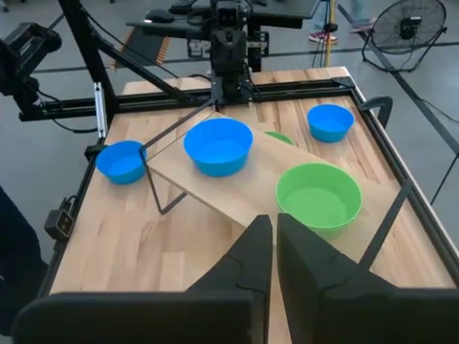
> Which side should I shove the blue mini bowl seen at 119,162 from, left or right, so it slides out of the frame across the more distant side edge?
left
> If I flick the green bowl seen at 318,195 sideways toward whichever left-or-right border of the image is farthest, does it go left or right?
left
